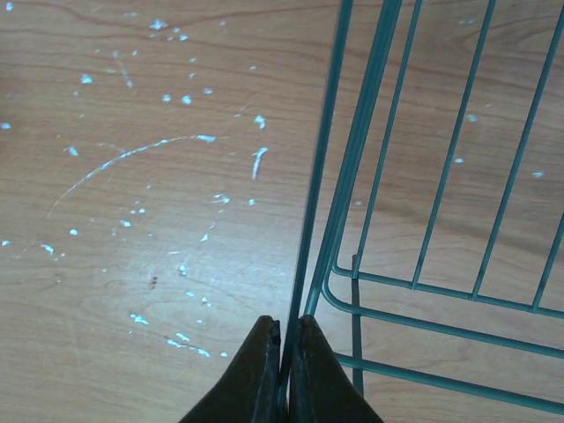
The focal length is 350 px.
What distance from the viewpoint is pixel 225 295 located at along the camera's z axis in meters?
0.232

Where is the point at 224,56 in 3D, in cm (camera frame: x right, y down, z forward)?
(-3.2, -8.6, 19.3)

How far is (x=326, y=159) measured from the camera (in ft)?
0.655

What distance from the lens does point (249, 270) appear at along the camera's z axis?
0.738 feet

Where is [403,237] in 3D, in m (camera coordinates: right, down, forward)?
(0.073, 0.017, 0.206)

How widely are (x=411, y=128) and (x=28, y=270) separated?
0.278 metres

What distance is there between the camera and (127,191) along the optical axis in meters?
0.222

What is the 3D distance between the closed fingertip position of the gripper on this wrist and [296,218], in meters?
0.119

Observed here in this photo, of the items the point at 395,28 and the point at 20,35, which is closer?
the point at 395,28

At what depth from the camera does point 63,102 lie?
213 mm

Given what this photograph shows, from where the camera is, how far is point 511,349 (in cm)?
21.4

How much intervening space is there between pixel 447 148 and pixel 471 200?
33 mm

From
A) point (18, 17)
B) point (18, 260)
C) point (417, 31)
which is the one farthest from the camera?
point (18, 260)

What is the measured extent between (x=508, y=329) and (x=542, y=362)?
0.103ft

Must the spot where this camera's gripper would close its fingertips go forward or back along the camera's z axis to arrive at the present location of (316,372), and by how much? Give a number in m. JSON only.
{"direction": "back", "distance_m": 0.034}

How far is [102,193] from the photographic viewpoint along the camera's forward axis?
0.225m

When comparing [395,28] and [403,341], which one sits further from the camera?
[403,341]

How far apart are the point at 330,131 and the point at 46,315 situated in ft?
0.813

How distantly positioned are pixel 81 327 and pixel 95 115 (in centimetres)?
15.7

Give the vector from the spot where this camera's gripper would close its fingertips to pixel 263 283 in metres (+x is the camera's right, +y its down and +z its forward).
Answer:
(-0.014, 0.016, 0.130)

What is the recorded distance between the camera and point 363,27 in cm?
18.0

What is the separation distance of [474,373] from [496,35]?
20.2 centimetres

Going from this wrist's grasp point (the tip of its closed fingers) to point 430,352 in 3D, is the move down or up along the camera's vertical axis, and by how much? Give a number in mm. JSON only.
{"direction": "down", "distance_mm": 61}

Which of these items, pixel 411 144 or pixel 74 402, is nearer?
pixel 411 144

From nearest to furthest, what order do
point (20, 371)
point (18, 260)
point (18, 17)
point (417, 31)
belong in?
1. point (417, 31)
2. point (18, 17)
3. point (18, 260)
4. point (20, 371)

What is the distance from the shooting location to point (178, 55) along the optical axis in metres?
0.196

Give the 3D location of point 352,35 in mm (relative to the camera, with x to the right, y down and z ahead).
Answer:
(38, -92, 181)
